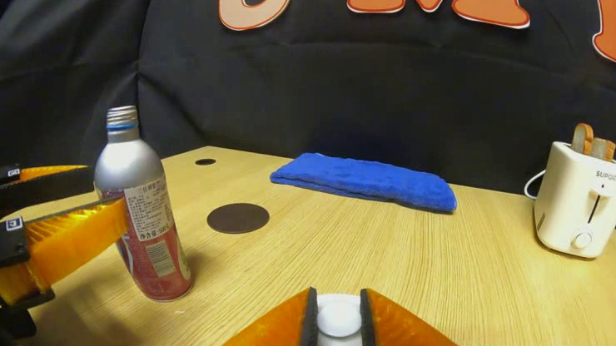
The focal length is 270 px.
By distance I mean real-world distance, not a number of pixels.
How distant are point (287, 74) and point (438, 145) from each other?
16.33 inches

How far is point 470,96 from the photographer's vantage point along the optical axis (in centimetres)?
44.6

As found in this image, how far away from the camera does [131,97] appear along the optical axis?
0.816 metres

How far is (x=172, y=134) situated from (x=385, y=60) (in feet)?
2.561

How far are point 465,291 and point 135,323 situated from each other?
0.359m

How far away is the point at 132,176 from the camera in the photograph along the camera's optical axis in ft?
0.588

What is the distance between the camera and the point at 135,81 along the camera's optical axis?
811mm

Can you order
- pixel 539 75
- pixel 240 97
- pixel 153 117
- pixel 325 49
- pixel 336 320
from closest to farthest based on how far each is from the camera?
pixel 336 320 → pixel 539 75 → pixel 325 49 → pixel 240 97 → pixel 153 117

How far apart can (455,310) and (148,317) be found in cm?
31.7

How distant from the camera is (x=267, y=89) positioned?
2.248ft

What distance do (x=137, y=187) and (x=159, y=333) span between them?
15.8 cm

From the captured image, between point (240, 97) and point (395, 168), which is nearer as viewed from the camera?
point (395, 168)

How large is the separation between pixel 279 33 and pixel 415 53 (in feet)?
1.125

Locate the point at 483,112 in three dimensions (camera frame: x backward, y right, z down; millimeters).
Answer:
(-446, 354, -144)

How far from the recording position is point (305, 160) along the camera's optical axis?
2.101 feet

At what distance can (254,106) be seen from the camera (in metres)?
0.735

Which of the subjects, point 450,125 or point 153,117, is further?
point 153,117

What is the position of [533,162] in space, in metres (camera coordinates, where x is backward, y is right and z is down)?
(-0.423, 0.484, -0.030)

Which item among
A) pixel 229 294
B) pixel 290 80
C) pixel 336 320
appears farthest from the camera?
pixel 290 80

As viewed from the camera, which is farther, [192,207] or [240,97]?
[240,97]

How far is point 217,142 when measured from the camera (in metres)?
0.883

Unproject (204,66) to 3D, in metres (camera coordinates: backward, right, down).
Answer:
(-0.759, -0.346, -0.393)

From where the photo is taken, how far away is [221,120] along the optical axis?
0.827 metres
